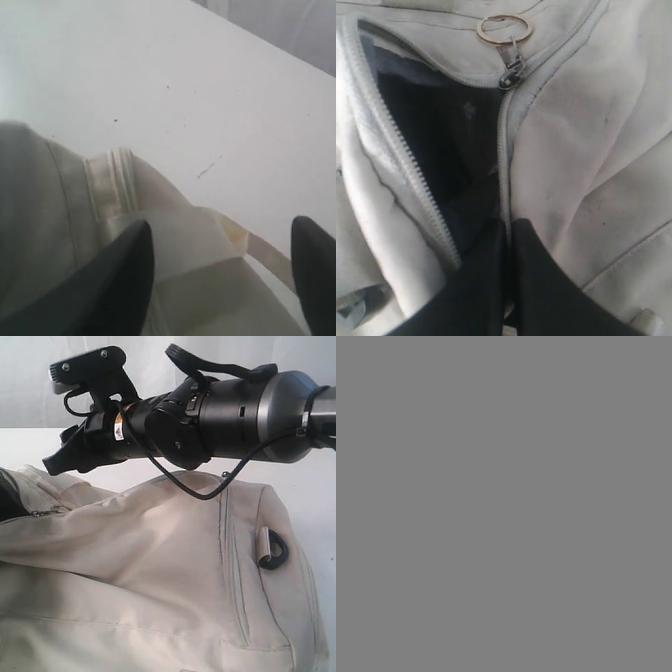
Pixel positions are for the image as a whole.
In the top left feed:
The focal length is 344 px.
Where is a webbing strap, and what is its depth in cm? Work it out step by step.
Location: (272, 256)
Edge pixels: (267, 268), (281, 252)
Apparent span = √((281 - 267)² + (268 - 252)²) = 21 px
True span ≈ 2.1 cm
Distance from the camera = focal length × true span / apparent span = 344 × 2.1 / 21 = 34.4 cm
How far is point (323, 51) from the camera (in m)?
0.588
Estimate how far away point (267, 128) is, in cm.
44.4
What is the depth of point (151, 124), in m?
0.440
